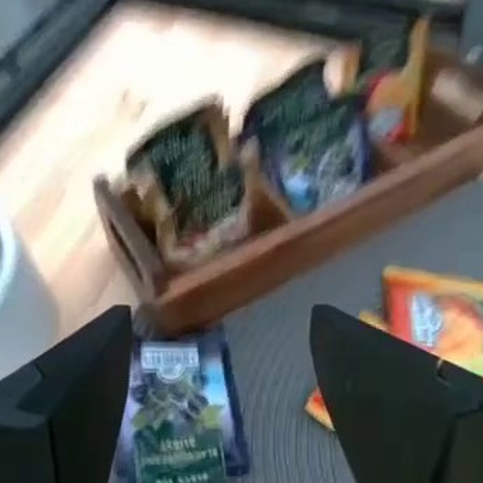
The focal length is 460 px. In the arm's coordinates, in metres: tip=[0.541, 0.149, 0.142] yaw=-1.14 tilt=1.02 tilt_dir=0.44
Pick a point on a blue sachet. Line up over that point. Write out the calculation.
Blue sachet: pixel (178, 411)
Spot straight below the gripper: (212, 463)
Gap right in the picture ≈ -0.016 m
Gap up in the picture ≈ 0.024 m
Picture right, in the arm's axes = (cos(yaw), sin(yaw)) = (cos(-1.14), sin(-1.14)) = (0.418, -0.909)
Picture up, in the arm's axes = (-sin(yaw), cos(yaw)) = (0.909, 0.418)
Move = gap right * picture right + gap up * picture up = -0.016 * (0.418, -0.909) + 0.024 * (0.909, 0.418) = (0.015, 0.025) m
Goal = tip + move = (0.541, 0.149) + (0.015, 0.025) = (0.556, 0.174) m
Distance to move = sqrt(0.015^2 + 0.025^2) = 0.029 m
Lined up before moving (within 0.02 m)? 0.029 >= 0.02, so no
